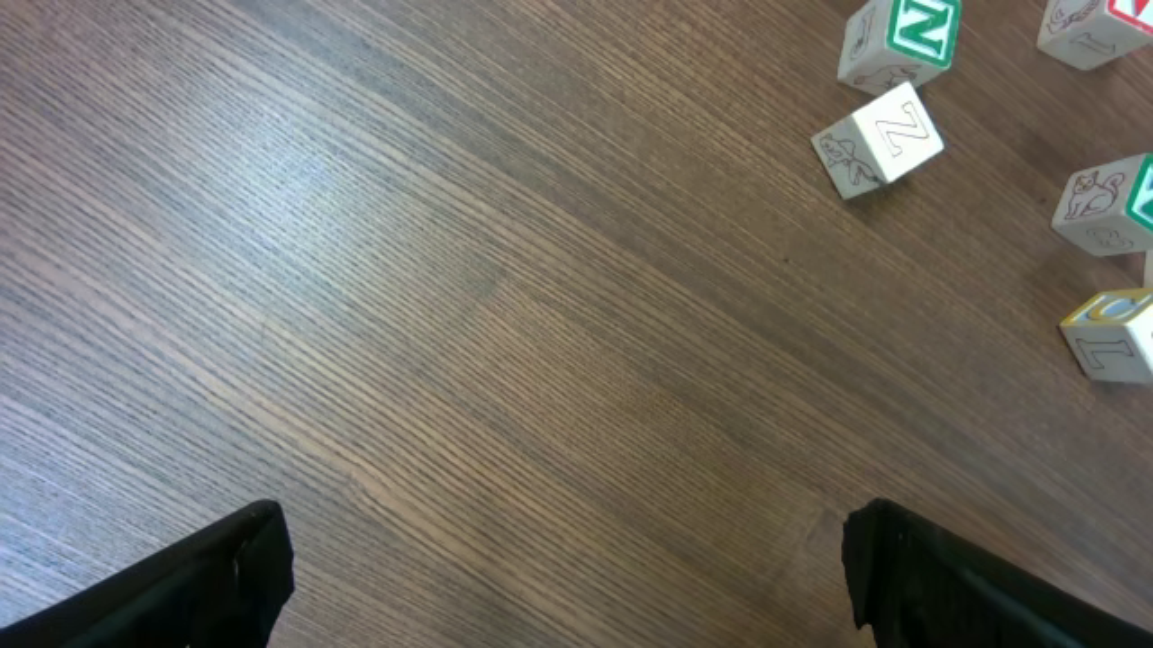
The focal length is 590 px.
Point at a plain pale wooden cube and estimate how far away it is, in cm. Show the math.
Location: (883, 141)
Edges: (859, 110), (897, 177)
Apparent size = sqrt((897 - 859)^2 + (177 - 110)^2) = 77 px
Actual size: about 3.0 cm
Depth = focal length * actual size / apparent size = 590 * 3.0 / 77 = 23.0 cm
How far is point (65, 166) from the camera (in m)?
0.20
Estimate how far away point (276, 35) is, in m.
0.22
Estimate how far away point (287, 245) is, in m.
0.21
